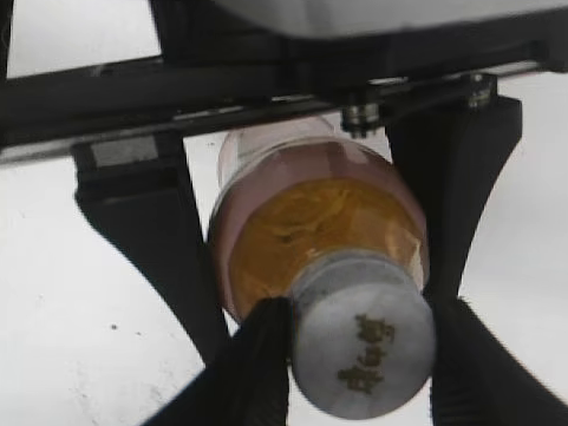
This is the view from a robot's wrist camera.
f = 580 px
What is the current distance between the fingertips and the grey-white cap at x=363, y=348, in cm? Leave out the unit.

1.7

